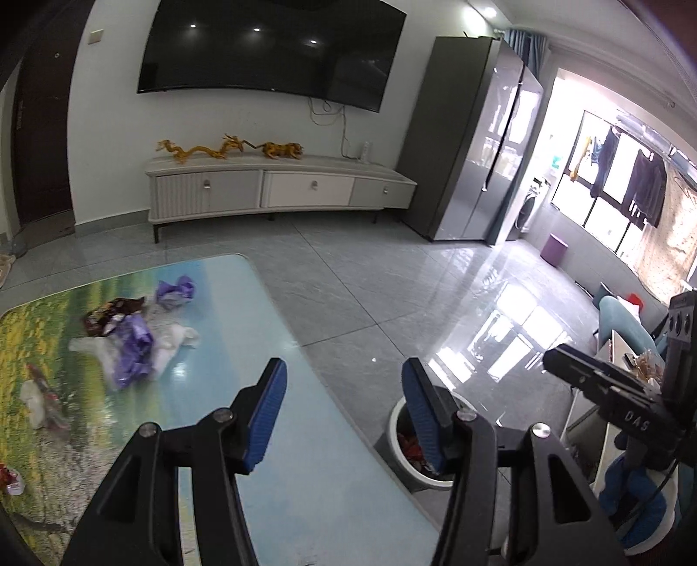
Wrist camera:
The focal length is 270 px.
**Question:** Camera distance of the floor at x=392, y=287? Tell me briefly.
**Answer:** Roughly 1.386m from the viewpoint.

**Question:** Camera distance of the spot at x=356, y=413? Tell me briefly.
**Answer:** Roughly 0.779m from the viewpoint.

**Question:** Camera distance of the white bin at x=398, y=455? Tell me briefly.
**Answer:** Roughly 0.439m from the viewpoint.

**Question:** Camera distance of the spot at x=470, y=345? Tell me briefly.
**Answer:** Roughly 1.164m from the viewpoint.

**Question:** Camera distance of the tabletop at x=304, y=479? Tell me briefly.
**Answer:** Roughly 0.217m from the viewpoint.

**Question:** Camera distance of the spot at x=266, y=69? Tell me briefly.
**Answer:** Roughly 1.065m from the viewpoint.

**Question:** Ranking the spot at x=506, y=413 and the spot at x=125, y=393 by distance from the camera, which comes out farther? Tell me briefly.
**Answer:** Probably the spot at x=506, y=413.

